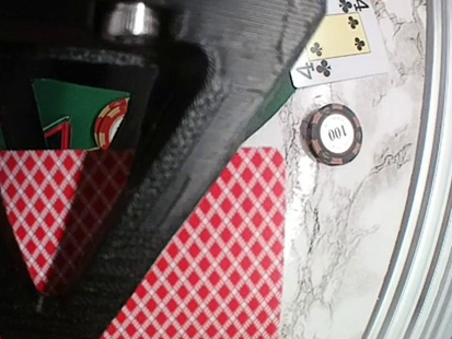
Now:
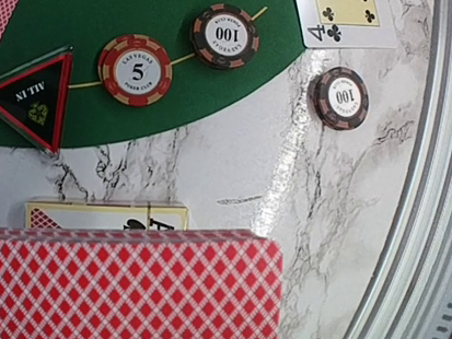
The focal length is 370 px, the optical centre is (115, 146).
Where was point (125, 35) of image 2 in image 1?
[117, 101]
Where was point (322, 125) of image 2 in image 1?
[316, 162]
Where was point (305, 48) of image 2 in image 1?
[295, 89]
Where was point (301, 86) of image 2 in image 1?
[293, 128]
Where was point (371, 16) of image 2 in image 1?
[361, 44]
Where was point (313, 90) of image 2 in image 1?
[305, 130]
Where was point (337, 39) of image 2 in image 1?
[327, 74]
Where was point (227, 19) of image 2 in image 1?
hidden
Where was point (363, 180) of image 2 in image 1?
[362, 210]
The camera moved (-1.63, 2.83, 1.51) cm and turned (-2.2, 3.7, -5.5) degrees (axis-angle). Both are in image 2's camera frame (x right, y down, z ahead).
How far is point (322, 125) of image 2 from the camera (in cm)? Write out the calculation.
In image 1: (316, 162)
Lens distortion: too large to triangulate
Depth: about 21.3 cm
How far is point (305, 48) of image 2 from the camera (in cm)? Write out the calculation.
In image 1: (295, 89)
Lens distortion: too large to triangulate
Depth: about 21.4 cm
